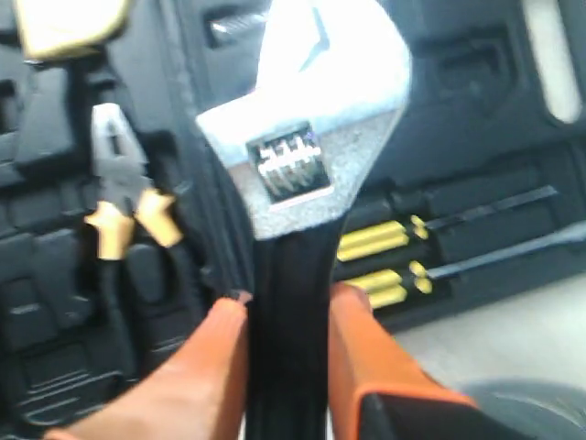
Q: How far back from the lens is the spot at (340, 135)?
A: 10.4 centimeters
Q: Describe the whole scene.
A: An orange gripper holds an adjustable wrench with a black handle above an open black tool case. In the case are pliers with black and orange handles and two screwdrivers with yellow and black handles. The background is blurry, with a pale surface at the lower right.
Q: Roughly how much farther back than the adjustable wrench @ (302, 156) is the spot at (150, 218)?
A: 13.2 centimeters
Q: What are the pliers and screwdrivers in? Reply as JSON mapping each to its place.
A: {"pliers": "in the black tool case", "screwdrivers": "in the black tool case"}
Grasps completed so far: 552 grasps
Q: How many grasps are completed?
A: 552 grasps
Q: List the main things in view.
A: Adjustable wrench, pliers, two screwdrivers, black tool case, orange gripper fingers
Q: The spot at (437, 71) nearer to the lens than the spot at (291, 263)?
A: No
